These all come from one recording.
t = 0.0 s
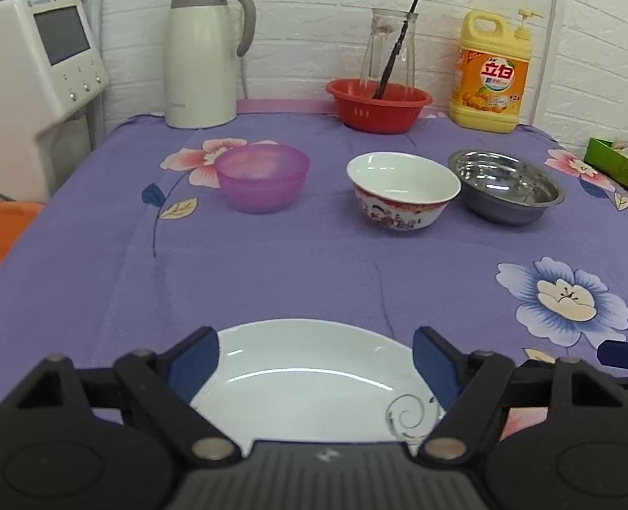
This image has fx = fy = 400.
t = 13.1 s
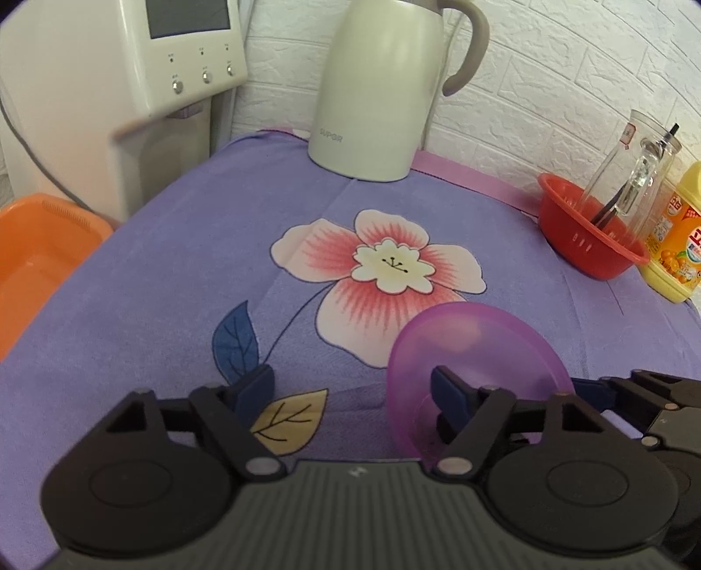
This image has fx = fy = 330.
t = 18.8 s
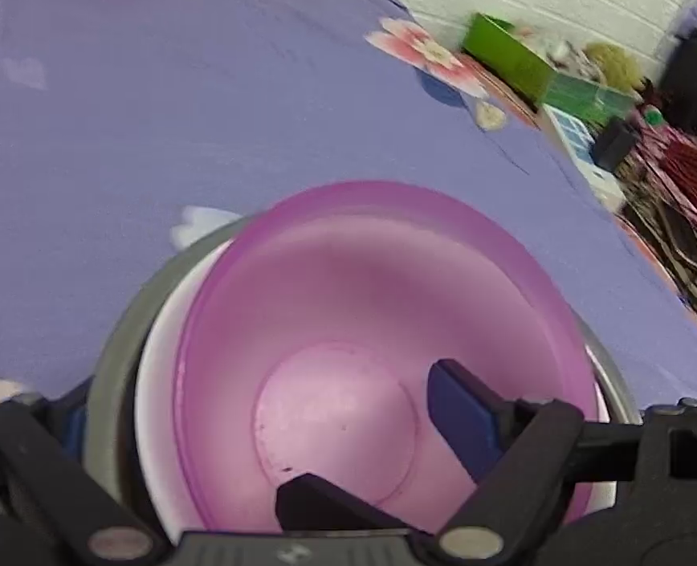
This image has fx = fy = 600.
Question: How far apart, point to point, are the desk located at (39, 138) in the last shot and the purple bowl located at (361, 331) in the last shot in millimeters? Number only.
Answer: 235

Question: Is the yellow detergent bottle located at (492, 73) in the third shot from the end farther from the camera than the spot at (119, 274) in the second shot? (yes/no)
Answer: yes

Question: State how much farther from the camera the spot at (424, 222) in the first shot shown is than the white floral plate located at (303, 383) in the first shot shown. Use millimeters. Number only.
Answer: 145

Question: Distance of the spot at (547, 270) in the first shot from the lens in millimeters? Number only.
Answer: 345

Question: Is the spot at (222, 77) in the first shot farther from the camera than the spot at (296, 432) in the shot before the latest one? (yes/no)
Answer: yes

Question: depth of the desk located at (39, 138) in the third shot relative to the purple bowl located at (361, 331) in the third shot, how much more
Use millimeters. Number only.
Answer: 127

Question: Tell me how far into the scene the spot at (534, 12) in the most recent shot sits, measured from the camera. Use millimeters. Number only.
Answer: 1004

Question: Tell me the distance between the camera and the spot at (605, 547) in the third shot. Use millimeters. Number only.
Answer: 60

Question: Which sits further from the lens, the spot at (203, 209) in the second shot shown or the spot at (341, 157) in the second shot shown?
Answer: spot at (341, 157) in the second shot shown

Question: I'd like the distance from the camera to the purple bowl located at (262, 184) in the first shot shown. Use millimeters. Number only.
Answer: 372

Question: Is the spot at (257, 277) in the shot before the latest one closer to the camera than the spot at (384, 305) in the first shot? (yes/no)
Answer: yes

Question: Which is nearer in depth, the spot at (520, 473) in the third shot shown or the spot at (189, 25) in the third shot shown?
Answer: spot at (520, 473) in the third shot shown

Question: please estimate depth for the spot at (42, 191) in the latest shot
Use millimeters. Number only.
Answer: 270

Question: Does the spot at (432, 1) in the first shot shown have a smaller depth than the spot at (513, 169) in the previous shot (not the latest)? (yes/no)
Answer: no

